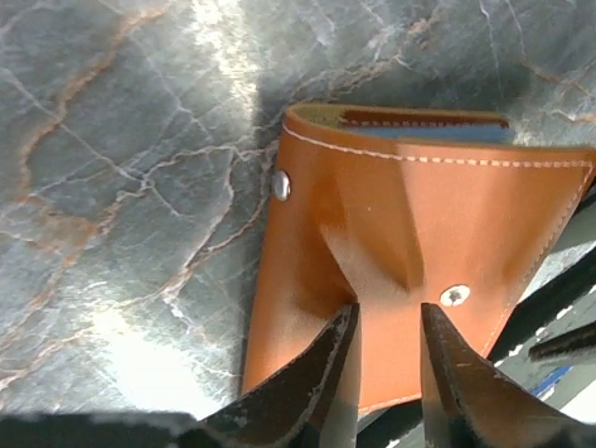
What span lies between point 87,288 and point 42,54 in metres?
0.049

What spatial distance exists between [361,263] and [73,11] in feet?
0.251

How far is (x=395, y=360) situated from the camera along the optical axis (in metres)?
0.164

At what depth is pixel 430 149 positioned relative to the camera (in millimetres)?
113

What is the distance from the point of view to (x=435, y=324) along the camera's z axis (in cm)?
12.1

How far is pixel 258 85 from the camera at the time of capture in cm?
11.7

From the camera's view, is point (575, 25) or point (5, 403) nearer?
point (5, 403)

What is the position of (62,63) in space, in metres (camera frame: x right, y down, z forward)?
(-0.038, -0.026, 0.099)

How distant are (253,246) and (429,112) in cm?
5.5

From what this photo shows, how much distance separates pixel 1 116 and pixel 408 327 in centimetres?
10.8

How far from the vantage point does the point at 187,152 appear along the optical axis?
118 mm

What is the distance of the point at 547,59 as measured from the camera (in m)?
0.153

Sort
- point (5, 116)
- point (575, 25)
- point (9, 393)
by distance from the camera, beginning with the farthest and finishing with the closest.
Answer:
point (575, 25)
point (9, 393)
point (5, 116)

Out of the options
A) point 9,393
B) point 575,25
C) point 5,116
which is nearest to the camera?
point 5,116

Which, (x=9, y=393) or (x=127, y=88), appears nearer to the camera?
(x=127, y=88)

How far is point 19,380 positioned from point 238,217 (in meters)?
0.058

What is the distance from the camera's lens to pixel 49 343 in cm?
12.7

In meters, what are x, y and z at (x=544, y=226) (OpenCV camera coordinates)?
(0.065, 0.000, 0.135)

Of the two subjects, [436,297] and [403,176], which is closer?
[403,176]

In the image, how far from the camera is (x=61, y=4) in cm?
9.5

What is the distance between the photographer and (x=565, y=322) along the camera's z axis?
0.859 feet

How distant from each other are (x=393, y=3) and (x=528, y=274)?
8.3cm

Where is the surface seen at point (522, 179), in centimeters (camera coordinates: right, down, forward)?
(5.3, -1.1, 12.2)
